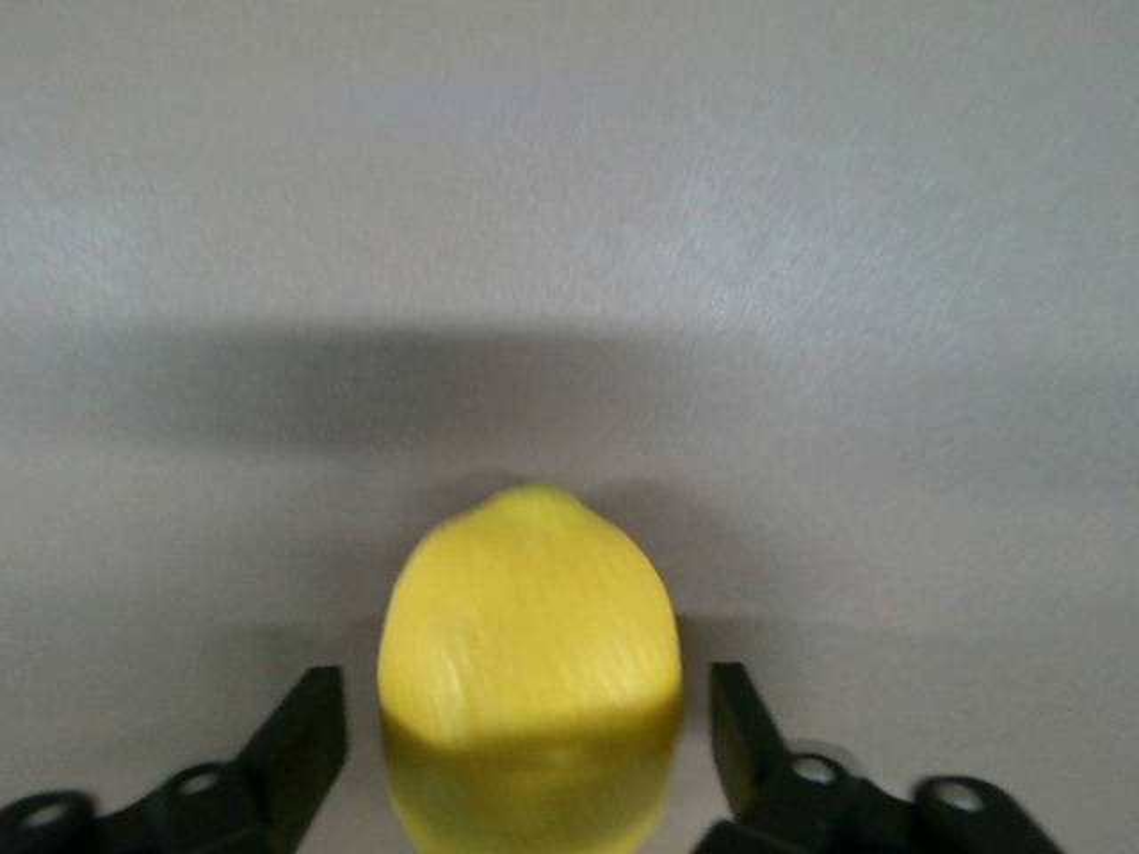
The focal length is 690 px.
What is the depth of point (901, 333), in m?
0.149
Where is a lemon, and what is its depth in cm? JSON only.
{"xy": [527, 676], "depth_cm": 11.5}
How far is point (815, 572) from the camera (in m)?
0.156
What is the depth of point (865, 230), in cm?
14.7
